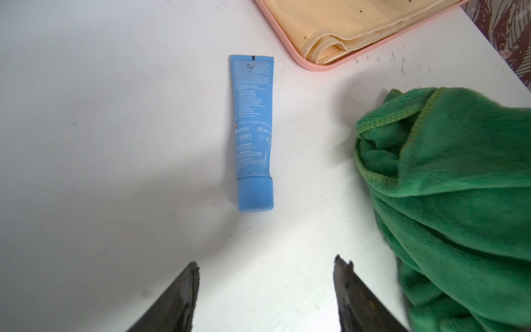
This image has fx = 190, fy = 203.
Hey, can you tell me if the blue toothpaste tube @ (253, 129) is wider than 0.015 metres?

Yes.

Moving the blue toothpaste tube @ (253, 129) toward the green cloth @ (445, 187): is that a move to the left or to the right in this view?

Right.

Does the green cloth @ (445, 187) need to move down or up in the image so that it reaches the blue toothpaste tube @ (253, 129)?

Up.

